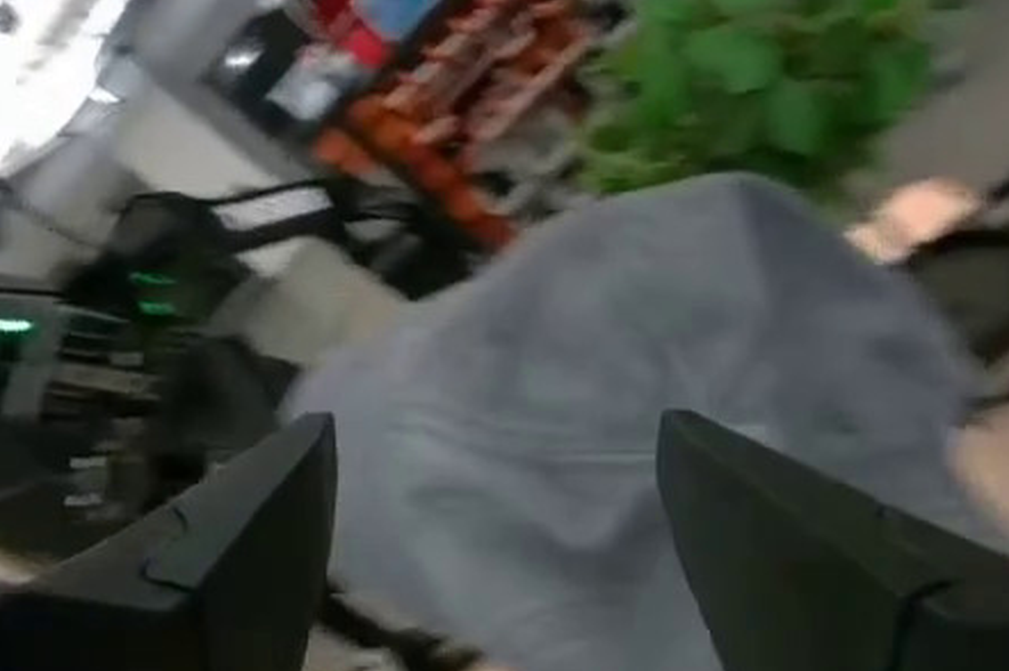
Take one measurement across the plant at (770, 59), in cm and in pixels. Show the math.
Real size ~ 18.4 cm
Opposite edges: (605, 52), (933, 66)
Size in pixels = sqrt((933 - 605)**2 + (66 - 52)**2) = 328 px
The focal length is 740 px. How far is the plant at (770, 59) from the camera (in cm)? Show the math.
Depth = focal length * real size / size in pixels = 740 * 18.4 / 328 = 41.5 cm
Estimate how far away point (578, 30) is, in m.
2.16
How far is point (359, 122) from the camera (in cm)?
260.1
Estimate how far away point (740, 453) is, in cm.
8.6
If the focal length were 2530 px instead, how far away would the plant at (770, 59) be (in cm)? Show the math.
Depth = focal length * real size / size in pixels = 2530 * 18.4 / 328 = 141.9 cm
